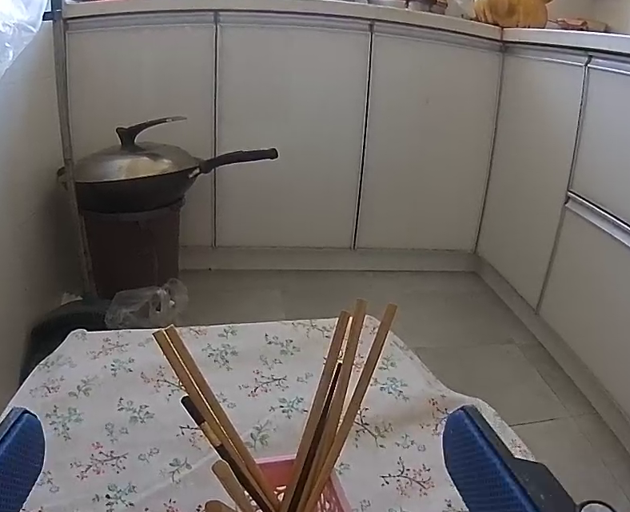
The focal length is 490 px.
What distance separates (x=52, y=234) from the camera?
1.098m

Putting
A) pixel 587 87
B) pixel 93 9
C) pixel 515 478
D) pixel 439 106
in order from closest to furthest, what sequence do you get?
pixel 515 478, pixel 587 87, pixel 93 9, pixel 439 106

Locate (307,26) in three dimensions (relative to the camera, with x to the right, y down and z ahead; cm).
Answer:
(-0.5, -59.7, 118.7)

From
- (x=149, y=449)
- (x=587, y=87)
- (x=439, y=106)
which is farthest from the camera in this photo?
(x=439, y=106)

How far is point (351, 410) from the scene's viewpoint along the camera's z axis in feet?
1.145

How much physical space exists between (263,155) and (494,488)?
945mm

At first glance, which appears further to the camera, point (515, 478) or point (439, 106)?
point (439, 106)

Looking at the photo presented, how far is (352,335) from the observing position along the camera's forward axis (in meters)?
0.365

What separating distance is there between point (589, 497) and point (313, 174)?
104.7 centimetres

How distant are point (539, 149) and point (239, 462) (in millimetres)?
1138

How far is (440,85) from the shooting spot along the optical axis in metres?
1.299

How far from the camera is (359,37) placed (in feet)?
3.996

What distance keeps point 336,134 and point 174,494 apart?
107.7 cm

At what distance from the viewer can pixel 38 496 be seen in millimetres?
377

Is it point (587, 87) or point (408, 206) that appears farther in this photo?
point (408, 206)

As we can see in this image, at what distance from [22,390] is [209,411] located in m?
0.360

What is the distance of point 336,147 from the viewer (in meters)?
1.332

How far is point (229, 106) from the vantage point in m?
1.237

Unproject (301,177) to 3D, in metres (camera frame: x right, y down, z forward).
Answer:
(-0.034, -0.217, 1.352)

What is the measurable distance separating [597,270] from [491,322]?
0.407 meters

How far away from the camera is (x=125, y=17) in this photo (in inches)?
42.99

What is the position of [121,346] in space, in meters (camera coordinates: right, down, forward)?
(-0.258, 0.121, 0.619)

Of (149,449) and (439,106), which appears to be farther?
(439,106)
